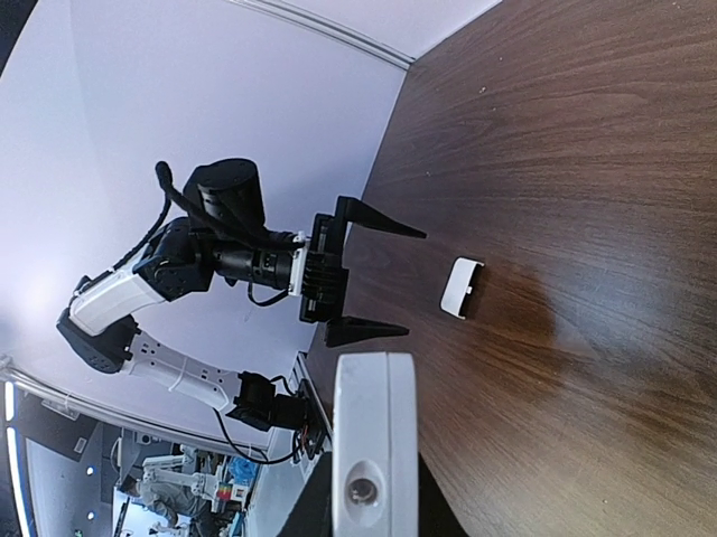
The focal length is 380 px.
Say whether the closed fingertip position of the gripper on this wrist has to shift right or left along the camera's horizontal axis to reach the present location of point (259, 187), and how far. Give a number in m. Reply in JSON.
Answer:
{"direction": "left", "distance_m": 0.097}

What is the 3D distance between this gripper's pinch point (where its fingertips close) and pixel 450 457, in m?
0.24

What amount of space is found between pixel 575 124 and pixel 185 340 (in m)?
0.81

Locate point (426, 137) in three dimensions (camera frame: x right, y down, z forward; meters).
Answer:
(0.097, -0.201, 0.563)

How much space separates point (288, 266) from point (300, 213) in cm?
46.9

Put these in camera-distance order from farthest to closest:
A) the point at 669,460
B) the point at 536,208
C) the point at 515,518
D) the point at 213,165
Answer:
the point at 213,165 > the point at 536,208 > the point at 515,518 > the point at 669,460

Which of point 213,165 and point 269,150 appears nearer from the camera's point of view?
point 213,165

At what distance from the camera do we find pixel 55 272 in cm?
65.4

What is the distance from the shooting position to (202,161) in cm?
72.7

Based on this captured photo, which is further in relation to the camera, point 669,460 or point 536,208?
point 536,208

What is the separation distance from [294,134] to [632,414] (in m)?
0.77

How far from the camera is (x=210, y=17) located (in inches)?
26.62

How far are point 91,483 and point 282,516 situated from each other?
19.337 feet

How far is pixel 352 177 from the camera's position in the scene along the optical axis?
2.700 ft

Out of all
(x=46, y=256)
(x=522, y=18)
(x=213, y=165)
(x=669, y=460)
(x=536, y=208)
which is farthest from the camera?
(x=46, y=256)

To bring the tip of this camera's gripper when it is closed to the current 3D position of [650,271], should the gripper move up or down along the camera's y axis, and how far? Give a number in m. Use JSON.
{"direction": "up", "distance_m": 0.051}

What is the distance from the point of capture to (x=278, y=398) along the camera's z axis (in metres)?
0.63

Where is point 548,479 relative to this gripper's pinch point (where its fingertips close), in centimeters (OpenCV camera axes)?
(11.9, 8.5, 11.0)

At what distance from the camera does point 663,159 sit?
0.19 m

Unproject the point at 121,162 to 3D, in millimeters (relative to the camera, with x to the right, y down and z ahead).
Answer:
(-513, -220, 673)

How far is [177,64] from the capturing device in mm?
674

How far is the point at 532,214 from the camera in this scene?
0.986 feet

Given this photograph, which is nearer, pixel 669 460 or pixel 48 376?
pixel 669 460

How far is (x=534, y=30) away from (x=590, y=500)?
462 millimetres

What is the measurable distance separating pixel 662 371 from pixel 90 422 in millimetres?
1146

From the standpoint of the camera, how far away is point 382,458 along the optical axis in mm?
60

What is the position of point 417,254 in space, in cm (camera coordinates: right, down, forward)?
(6.7, -1.5, 47.5)
